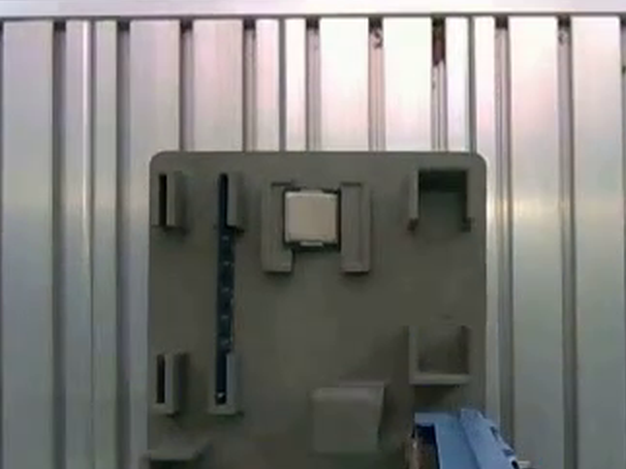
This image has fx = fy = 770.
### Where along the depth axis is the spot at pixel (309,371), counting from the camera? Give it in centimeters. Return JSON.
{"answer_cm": 47.0}

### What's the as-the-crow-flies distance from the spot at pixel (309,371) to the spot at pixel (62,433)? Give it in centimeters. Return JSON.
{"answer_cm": 16.2}

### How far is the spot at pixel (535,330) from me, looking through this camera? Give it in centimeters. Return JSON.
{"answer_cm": 46.4}

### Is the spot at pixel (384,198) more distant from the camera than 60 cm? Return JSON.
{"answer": false}

